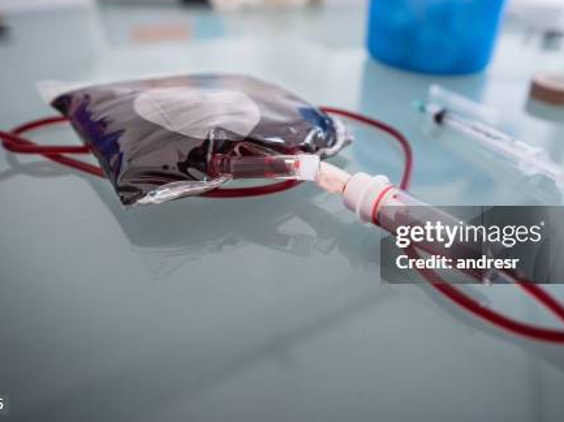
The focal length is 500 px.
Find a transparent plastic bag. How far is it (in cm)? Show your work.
Location: (189, 129)
Opposite edges: (77, 132), (340, 124)
Size in pixels = √((340 - 77)² + (132 - 124)²) = 263 px
Real size ≈ 14.1 cm
Depth = focal length · real size / size in pixels = 500 · 14.1 / 263 = 26.8 cm
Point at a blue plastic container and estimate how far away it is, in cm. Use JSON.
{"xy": [438, 3], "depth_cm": 43.6}
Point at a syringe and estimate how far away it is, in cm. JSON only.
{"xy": [500, 143], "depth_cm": 33.2}
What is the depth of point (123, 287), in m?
0.216
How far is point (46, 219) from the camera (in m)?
0.251
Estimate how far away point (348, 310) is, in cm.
21.1
